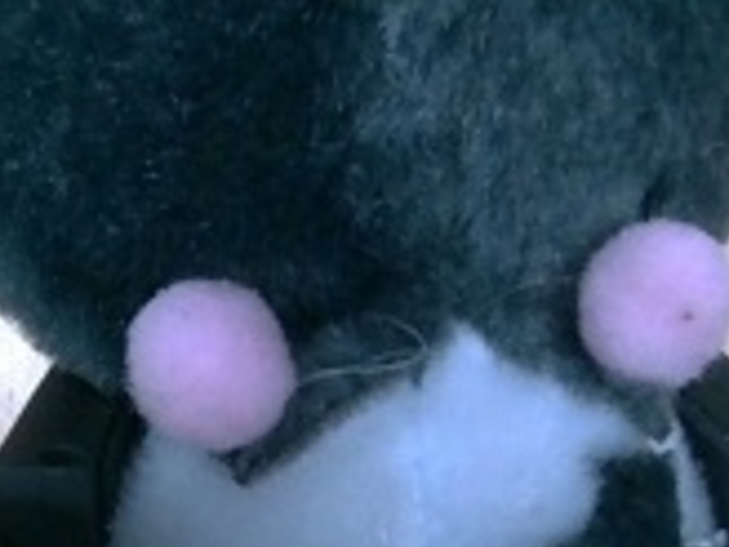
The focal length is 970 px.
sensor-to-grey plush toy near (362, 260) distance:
2.8 inches.
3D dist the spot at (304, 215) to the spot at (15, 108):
0.8 inches.
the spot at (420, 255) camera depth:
2.8 inches.
